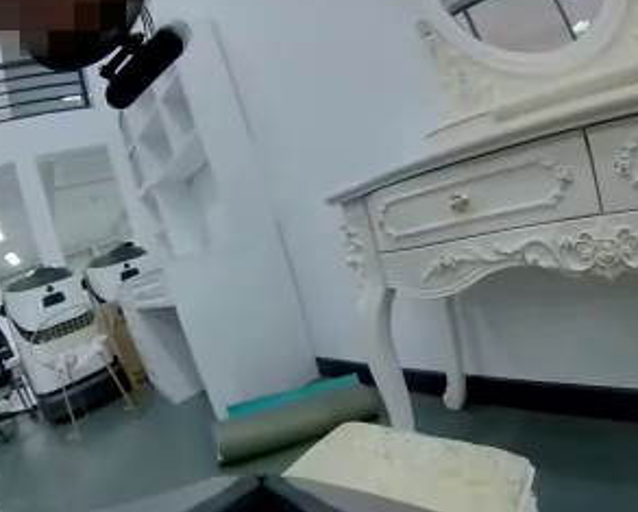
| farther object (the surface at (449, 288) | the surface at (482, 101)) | surface at (482, 101) |
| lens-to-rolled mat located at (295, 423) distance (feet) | 3 |
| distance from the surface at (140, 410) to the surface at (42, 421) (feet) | 3 |
